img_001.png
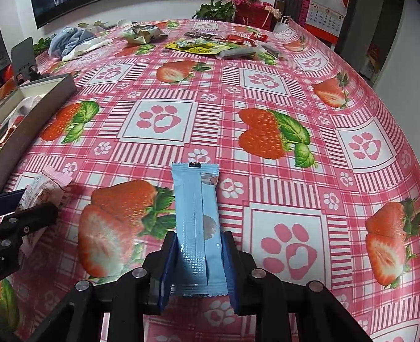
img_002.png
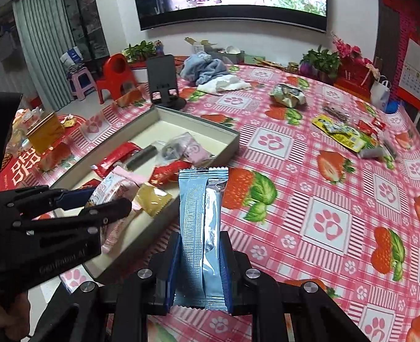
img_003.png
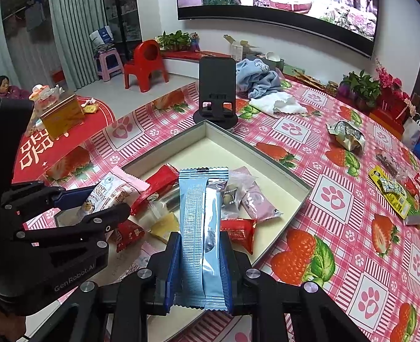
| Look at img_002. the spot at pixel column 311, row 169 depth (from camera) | 0.284 m |
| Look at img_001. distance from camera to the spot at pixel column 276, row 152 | 0.178 m |
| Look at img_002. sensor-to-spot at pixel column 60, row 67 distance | 1.901 m |
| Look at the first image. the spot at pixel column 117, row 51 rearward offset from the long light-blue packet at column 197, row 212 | 0.213 m |
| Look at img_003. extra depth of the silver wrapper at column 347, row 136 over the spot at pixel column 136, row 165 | 0.061 m |
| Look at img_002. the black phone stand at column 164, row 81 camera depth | 0.386 m |
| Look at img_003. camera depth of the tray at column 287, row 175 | 0.251 m |
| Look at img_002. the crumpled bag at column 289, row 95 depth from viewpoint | 0.408 m |
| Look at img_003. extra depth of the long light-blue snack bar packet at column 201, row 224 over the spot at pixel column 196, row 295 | 0.023 m |
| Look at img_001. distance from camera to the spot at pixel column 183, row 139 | 0.178 m |
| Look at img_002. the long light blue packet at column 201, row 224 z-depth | 0.112 m |
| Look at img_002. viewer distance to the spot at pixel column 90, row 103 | 2.044 m |
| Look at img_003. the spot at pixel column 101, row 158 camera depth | 0.298 m |
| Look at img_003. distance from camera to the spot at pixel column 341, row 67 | 1.073 m |
